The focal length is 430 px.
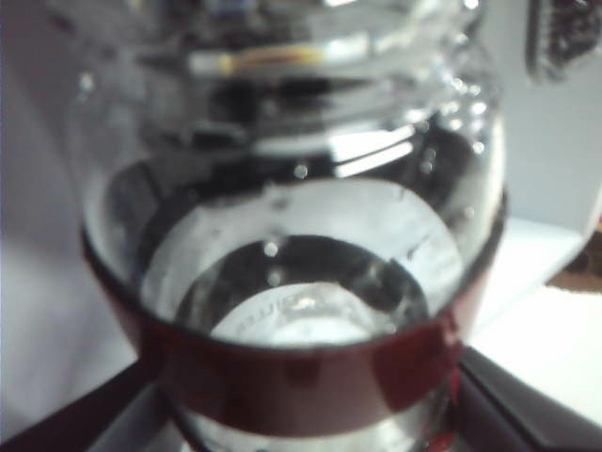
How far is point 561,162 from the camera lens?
20.1 cm

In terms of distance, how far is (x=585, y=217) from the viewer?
21.2 centimetres

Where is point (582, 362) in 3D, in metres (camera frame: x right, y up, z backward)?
(0.131, -0.065, -0.205)

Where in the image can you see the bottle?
[301,283]

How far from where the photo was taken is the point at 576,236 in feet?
0.74

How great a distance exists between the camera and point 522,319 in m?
0.23

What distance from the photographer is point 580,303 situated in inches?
8.87

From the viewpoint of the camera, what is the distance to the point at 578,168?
0.20 metres

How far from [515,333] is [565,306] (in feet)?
0.10

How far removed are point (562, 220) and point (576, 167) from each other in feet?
0.11

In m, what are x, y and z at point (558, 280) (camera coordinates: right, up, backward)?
(0.137, -0.029, -0.236)

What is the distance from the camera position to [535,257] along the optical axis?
0.731ft

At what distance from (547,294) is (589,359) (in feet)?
0.12

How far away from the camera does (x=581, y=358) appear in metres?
0.21

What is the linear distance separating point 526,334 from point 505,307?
0.79 inches
